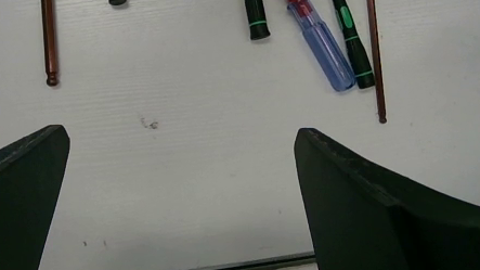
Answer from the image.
(1) Please indicate whether the blue screwdriver at column 320, row 37 is to the left or right of the robot's gripper in the image.
1: right
2: left
Solution: 1
(2) Looking across the image horizontally, which side of the gripper fingers is the green-banded screwdriver at column 360, row 63 on?
1: right
2: left
Solution: 1
